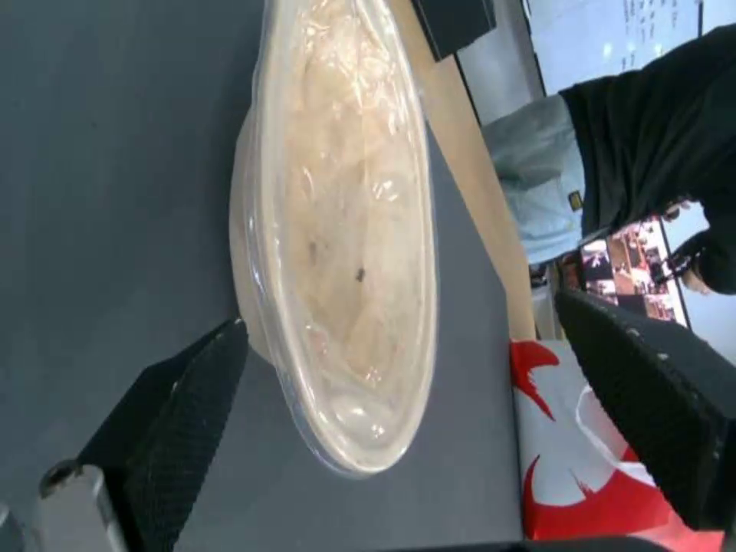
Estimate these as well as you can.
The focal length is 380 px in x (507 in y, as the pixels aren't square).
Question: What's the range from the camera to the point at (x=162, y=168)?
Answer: roughly 15.8 centimetres

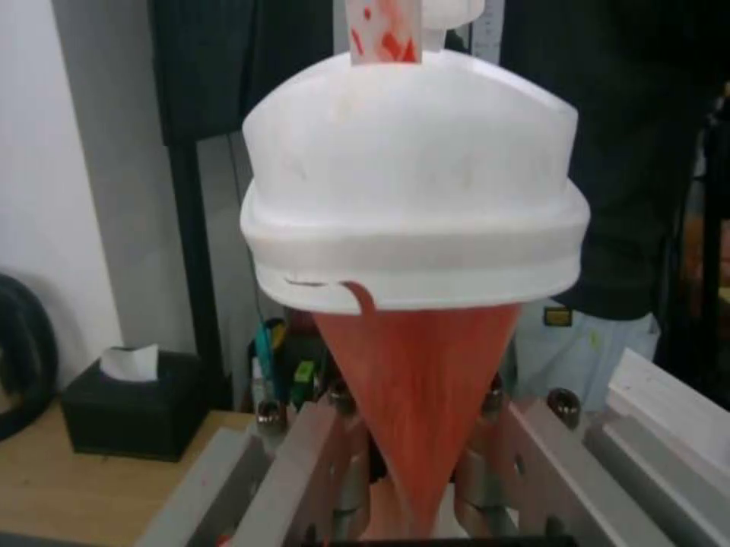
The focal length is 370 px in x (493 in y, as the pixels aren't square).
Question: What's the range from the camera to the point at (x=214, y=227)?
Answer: roughly 93.4 centimetres

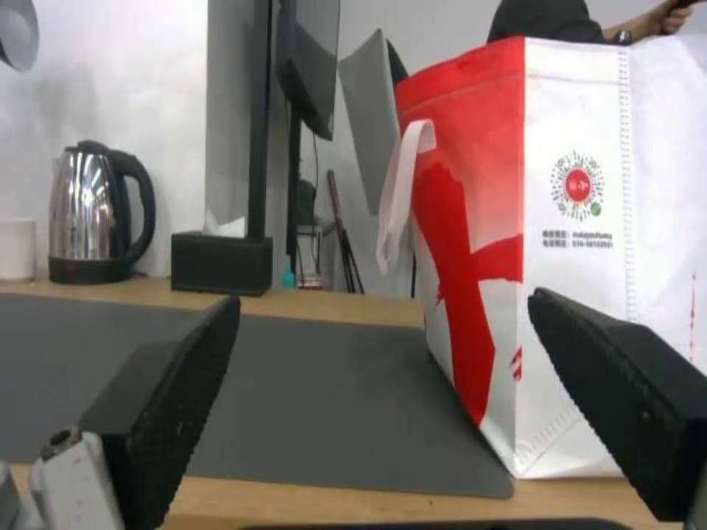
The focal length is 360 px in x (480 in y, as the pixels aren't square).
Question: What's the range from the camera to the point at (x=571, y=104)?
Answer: roughly 30.1 centimetres

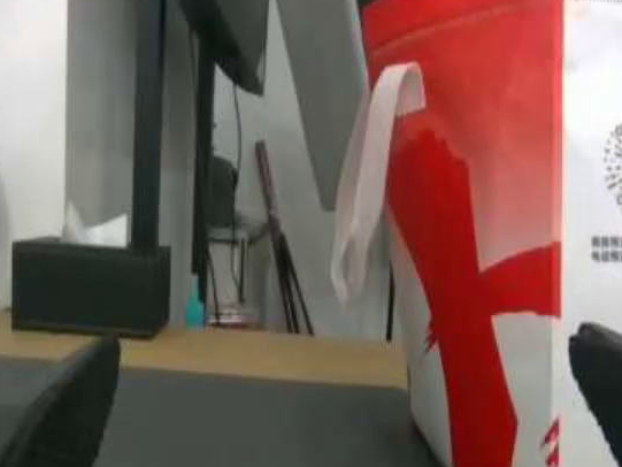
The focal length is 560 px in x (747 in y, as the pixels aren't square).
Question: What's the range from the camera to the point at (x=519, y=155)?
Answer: roughly 32.0 centimetres

